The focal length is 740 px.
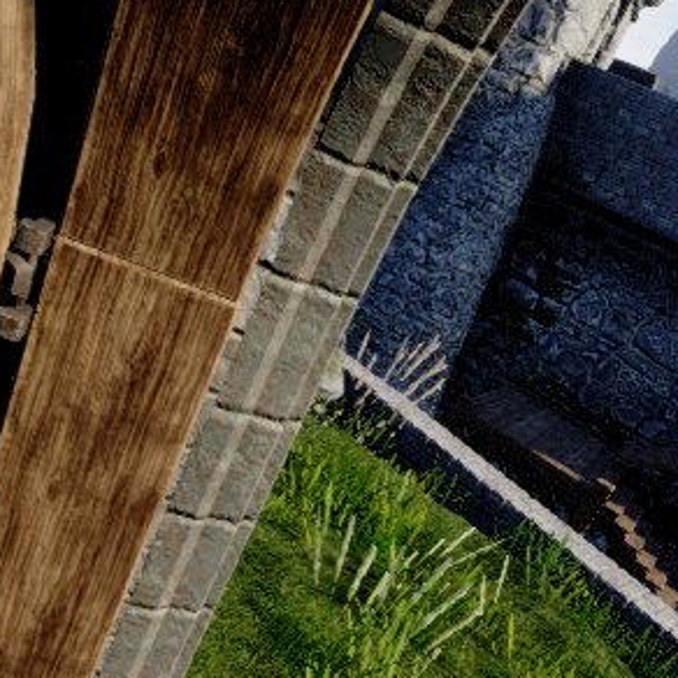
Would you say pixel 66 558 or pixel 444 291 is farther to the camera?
pixel 444 291

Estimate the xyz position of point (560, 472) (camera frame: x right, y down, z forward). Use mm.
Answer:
(4108, 2522, 13510)

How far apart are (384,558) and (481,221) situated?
13012mm

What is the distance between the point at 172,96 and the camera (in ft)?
4.87

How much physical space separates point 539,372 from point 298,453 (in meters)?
14.2

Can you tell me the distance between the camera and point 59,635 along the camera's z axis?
1964 millimetres

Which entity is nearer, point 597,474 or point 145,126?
point 145,126

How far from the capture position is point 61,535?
1857 millimetres

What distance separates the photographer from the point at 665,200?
17090 mm

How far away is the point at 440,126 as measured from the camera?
5.86 feet

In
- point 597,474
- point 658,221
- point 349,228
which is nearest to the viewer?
point 349,228

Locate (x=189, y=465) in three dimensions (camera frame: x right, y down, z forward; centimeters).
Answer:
(-41, 36, 203)

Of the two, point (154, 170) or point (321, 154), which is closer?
point (154, 170)

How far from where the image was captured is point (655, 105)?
17138 millimetres

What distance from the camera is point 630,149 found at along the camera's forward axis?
17.4m

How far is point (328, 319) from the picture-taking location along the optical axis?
197 centimetres

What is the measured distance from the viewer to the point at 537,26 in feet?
54.8

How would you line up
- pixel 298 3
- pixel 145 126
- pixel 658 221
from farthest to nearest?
1. pixel 658 221
2. pixel 145 126
3. pixel 298 3

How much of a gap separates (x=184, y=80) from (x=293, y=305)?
0.63 metres

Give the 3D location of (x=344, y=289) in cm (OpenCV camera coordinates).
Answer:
(2, -12, 194)

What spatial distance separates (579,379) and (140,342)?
18092 millimetres

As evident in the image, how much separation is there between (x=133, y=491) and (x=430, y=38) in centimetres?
124

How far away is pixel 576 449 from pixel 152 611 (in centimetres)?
1428
